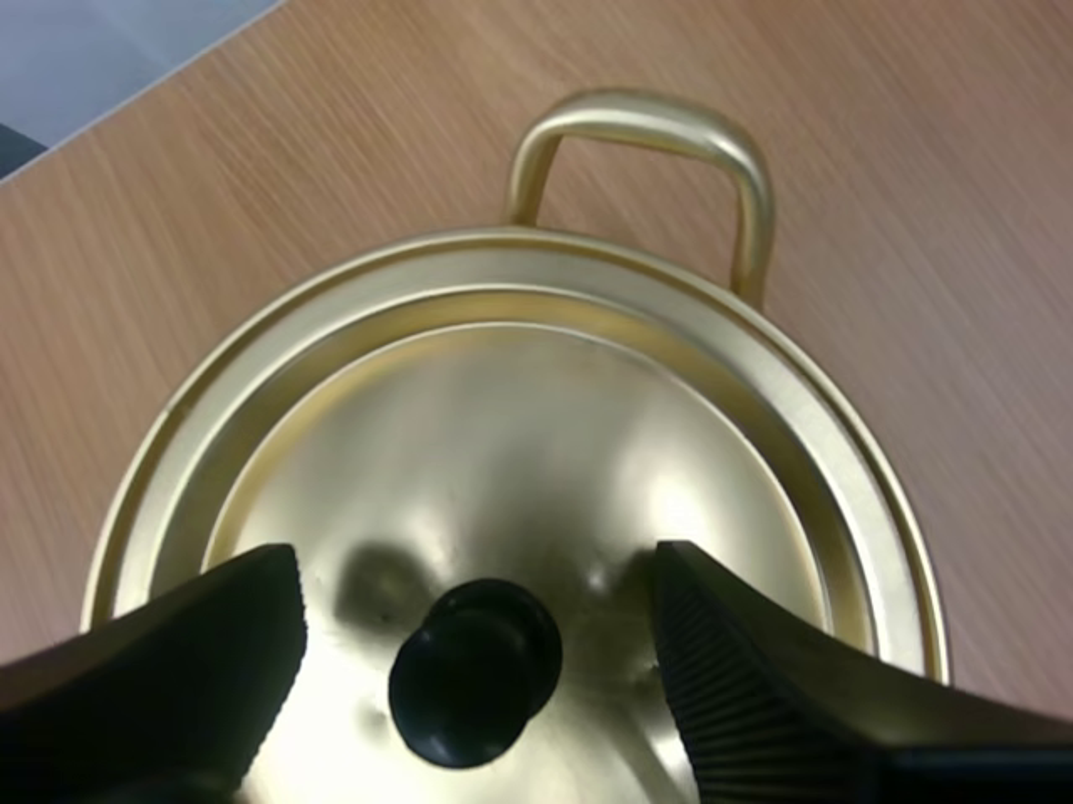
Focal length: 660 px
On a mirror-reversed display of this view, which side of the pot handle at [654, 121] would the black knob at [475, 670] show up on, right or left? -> Right
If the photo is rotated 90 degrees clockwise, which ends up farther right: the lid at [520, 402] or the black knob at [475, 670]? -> The lid
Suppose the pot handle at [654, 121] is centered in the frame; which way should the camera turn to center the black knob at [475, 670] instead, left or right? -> Left
